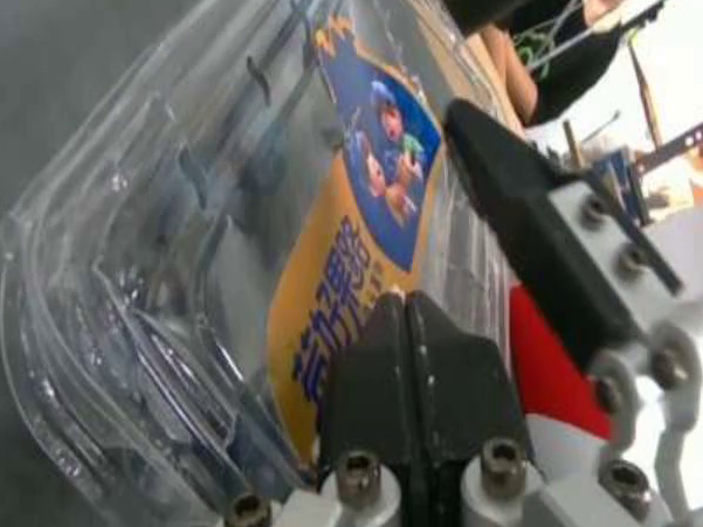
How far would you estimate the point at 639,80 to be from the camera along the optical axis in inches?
110.24

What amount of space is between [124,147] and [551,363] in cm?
27.6

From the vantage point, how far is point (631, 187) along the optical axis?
1354mm

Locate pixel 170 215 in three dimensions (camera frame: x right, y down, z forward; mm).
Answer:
(-42, -8, 133)

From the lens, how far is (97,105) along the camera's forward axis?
0.414 feet

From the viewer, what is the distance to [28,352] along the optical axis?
0.313ft

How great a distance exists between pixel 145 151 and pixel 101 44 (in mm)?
21

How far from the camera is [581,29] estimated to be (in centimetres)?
180.8

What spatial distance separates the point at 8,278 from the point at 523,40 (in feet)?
6.292

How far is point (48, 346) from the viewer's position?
9.9cm

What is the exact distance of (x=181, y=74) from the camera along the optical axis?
15.3cm

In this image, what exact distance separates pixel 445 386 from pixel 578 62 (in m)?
1.958

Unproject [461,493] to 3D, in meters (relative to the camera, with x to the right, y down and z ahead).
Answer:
(0.019, 0.030, 0.099)

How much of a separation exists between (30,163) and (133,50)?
0.044 metres

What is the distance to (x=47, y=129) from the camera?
113 millimetres

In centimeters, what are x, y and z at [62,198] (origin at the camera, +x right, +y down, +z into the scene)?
(-5.6, -0.9, 11.0)

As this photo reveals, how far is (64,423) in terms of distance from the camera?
3.85 inches
